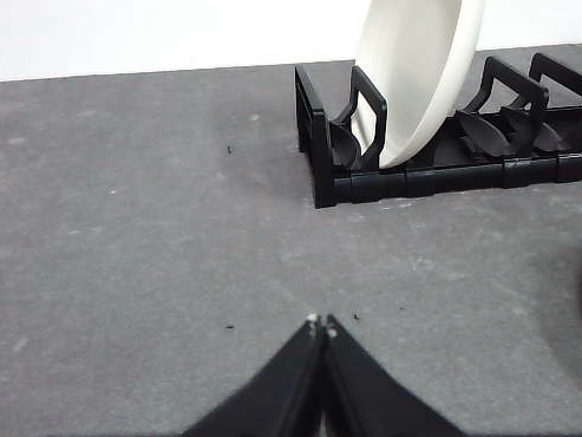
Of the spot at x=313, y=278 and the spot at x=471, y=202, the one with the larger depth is the spot at x=471, y=202.
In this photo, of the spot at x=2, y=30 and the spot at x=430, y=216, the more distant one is the spot at x=2, y=30.
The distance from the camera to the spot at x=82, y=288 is 349 millimetres.
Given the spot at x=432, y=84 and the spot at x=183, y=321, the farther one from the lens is the spot at x=432, y=84.
